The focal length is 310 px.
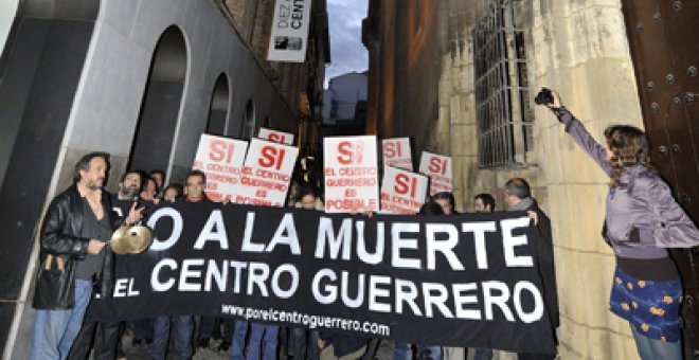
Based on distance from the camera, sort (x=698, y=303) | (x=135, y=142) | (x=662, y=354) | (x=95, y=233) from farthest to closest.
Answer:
(x=135, y=142), (x=95, y=233), (x=698, y=303), (x=662, y=354)

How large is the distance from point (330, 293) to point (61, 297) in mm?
2664

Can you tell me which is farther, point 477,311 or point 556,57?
point 556,57

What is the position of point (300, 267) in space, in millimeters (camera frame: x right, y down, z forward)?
(-591, 1048, 3762)

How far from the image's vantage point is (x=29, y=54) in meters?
4.34

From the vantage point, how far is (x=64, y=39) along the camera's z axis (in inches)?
174

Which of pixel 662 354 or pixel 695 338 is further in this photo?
pixel 695 338

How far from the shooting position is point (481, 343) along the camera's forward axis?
10.5 ft

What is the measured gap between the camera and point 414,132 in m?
13.6

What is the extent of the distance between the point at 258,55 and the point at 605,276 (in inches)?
496

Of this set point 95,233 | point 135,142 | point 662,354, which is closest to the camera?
point 662,354

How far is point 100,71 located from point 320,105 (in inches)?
1467

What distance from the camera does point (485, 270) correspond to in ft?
11.0

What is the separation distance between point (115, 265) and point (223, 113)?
25.1ft

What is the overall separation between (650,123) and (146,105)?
915 cm

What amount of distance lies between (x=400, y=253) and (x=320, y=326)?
1.24 metres

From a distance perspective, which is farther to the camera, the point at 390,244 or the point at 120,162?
the point at 120,162

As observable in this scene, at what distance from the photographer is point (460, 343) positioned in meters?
3.25

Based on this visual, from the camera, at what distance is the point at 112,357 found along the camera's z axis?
3924 mm

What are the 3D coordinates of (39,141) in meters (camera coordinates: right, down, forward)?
(-4.06, -0.51, 4.11)

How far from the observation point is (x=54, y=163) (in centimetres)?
409

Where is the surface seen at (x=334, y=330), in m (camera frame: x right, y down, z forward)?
(-0.17, 1.71, 3.55)

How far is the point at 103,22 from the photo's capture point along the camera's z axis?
459 cm
